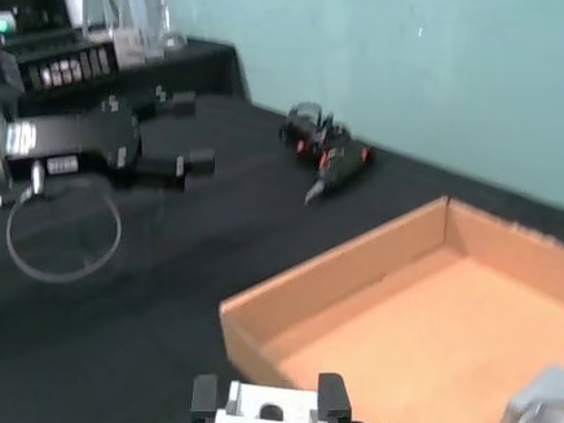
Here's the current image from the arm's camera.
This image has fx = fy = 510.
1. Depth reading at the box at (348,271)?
360 millimetres
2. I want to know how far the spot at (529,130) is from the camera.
772 millimetres
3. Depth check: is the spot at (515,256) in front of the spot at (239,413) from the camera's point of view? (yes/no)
No
